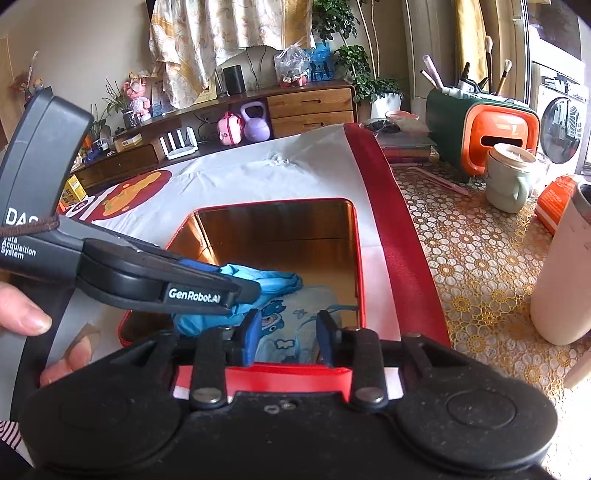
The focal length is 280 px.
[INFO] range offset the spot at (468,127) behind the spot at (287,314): 3.6 in
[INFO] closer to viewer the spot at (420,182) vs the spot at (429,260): the spot at (429,260)
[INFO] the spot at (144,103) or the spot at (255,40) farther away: the spot at (144,103)
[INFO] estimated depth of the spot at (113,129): 70.6 in
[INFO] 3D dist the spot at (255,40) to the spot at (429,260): 67.6 in
